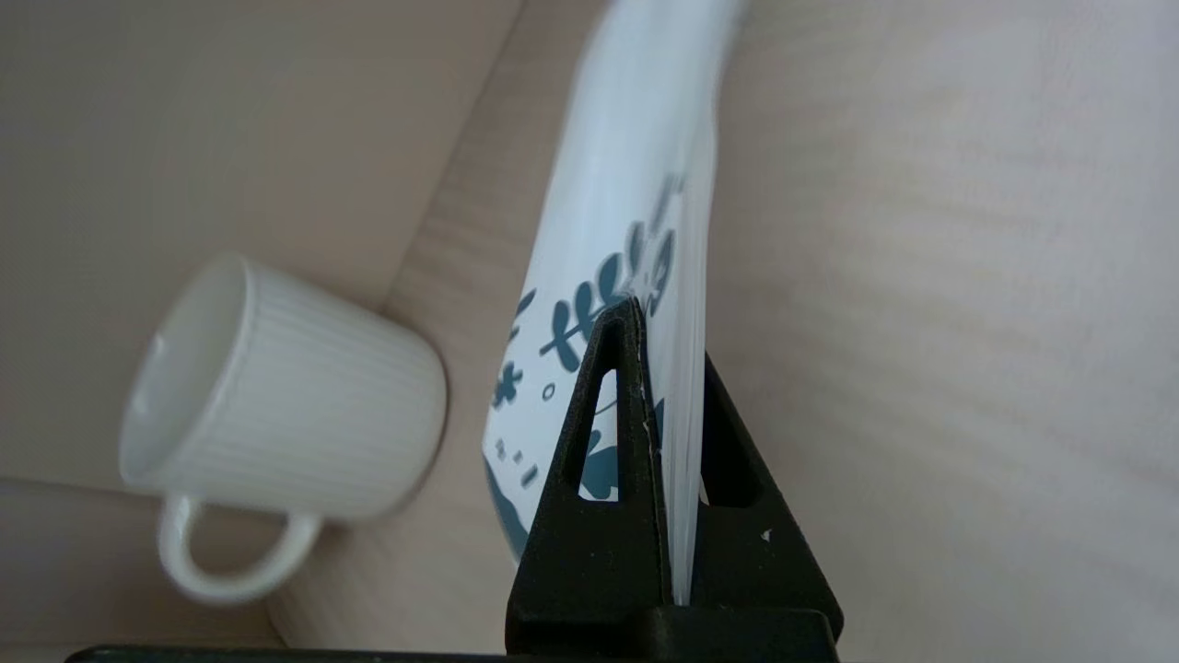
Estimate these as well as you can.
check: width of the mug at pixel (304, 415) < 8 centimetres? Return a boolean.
False
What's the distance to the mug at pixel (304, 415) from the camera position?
223 millimetres.
